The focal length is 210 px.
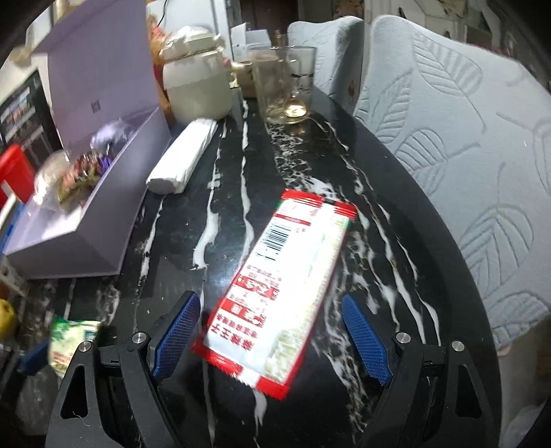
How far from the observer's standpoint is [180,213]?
17.6 cm

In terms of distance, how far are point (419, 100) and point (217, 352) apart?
34.7cm

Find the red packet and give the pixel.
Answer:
(279, 289)

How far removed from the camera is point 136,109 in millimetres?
218

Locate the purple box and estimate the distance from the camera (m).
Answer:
(103, 221), 0.128 m

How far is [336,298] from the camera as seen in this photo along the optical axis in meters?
0.123

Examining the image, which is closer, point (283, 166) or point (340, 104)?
point (283, 166)

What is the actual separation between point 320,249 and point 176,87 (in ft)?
0.901

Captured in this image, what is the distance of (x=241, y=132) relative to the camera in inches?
10.05

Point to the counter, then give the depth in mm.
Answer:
[379, 241], 144 mm

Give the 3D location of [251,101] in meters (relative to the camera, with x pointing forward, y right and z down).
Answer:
(0.335, -0.037, -0.246)

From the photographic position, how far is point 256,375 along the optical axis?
0.096m

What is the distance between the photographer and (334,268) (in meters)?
0.135

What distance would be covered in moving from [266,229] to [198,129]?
177 millimetres

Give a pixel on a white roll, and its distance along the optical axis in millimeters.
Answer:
(183, 157), 198 millimeters

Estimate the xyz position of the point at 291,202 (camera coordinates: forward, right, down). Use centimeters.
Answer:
(16.3, 1.5, -2.5)

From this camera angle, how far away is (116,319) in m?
0.119

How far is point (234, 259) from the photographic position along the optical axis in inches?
5.70

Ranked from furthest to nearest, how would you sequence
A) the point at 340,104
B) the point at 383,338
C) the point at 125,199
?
1. the point at 340,104
2. the point at 125,199
3. the point at 383,338

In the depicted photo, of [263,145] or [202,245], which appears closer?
[202,245]

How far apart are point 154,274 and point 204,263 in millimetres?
42
